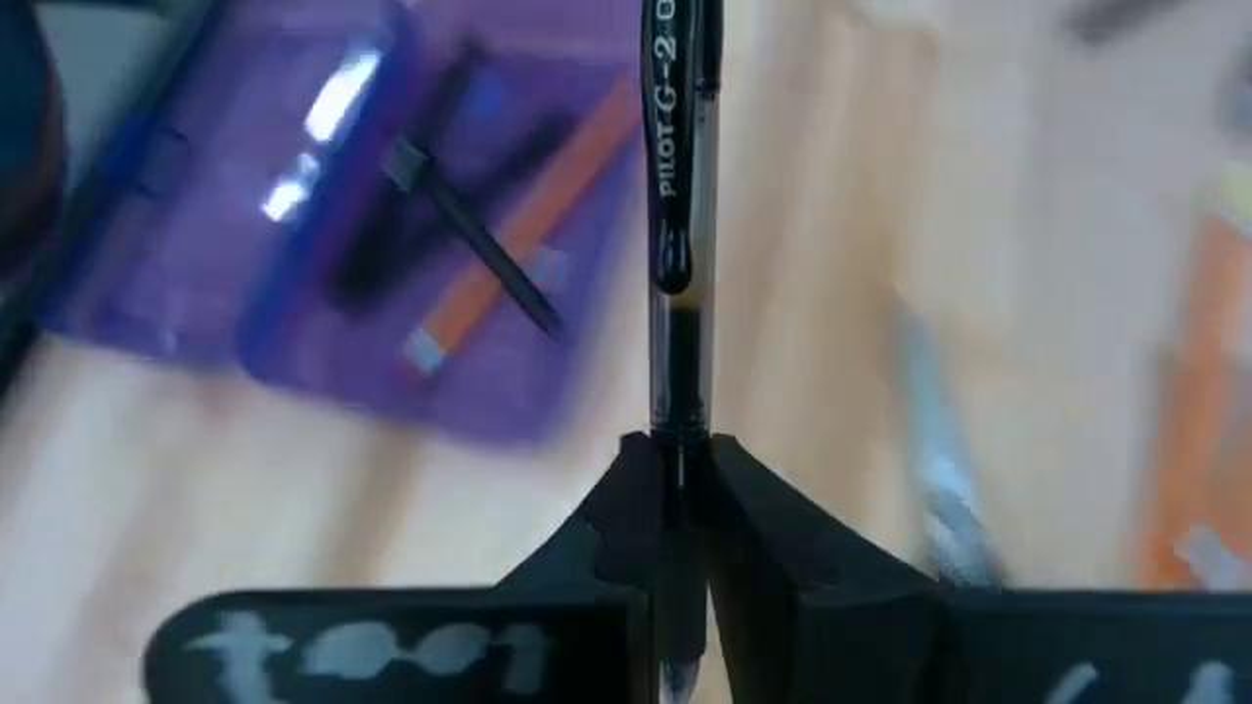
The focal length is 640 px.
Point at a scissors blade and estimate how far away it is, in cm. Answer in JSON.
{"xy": [963, 554], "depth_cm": 21.3}
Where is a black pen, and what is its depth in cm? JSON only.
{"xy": [671, 139], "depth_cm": 8.2}
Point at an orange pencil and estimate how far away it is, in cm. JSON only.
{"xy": [583, 157], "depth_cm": 29.6}
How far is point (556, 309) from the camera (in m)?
0.271
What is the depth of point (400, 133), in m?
0.312
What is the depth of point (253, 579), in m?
0.257
